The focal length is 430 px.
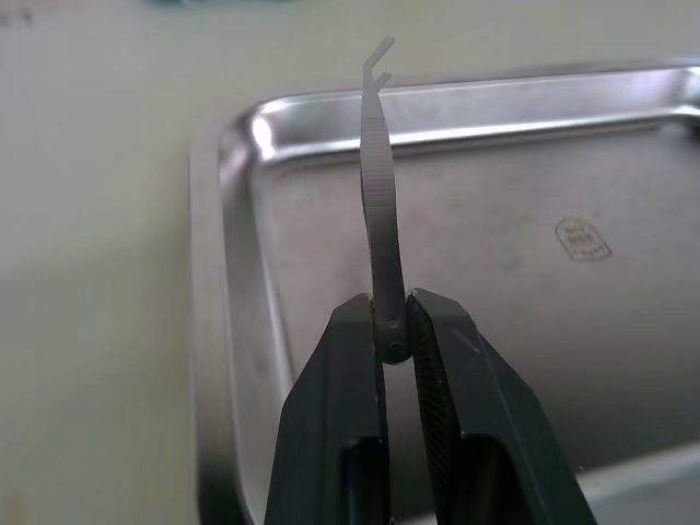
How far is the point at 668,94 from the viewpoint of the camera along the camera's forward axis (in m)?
0.267

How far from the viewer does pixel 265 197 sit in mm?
198

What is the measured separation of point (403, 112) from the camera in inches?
8.91

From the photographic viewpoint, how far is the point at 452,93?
22.8 cm

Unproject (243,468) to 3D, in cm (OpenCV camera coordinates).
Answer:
(-2.6, 4.9, 10.2)

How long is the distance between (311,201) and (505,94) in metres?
0.128

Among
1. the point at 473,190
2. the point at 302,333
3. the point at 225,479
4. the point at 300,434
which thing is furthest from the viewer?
the point at 473,190

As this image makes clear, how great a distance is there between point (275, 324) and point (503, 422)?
100 mm

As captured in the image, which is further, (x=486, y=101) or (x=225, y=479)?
(x=486, y=101)

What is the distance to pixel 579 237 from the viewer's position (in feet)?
0.643

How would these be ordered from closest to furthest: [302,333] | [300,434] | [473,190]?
[300,434]
[302,333]
[473,190]

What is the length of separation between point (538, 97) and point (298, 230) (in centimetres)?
16.3

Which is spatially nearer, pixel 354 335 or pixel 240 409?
pixel 354 335

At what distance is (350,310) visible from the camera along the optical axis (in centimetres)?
8.9

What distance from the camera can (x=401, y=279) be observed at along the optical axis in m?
0.099

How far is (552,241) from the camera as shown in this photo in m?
0.193

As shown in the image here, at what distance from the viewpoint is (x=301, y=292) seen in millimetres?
162

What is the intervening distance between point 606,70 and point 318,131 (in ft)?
0.570

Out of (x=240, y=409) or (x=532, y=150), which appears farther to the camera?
(x=532, y=150)

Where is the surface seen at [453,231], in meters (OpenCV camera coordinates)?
(0.045, -0.014, 0.192)

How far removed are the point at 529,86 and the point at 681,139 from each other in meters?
0.108

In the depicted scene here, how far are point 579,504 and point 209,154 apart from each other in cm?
17.6

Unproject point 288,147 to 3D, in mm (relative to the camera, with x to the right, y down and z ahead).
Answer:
(-32, -58, 216)
